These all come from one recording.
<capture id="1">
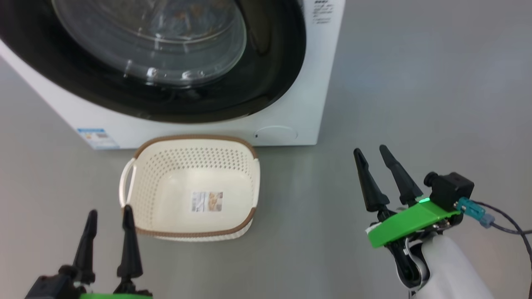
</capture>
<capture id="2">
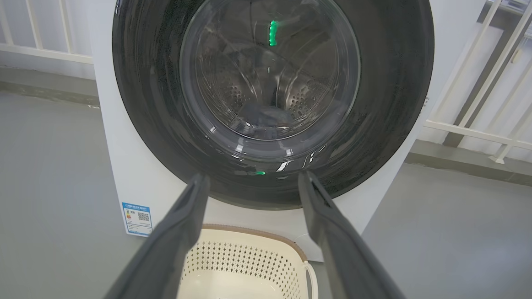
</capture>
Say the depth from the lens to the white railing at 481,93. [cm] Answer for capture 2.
113.1 cm.

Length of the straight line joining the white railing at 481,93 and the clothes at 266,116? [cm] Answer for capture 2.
134.2 cm.

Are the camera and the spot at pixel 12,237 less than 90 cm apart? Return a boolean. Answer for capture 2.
True

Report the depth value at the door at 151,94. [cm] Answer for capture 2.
33.8 cm.

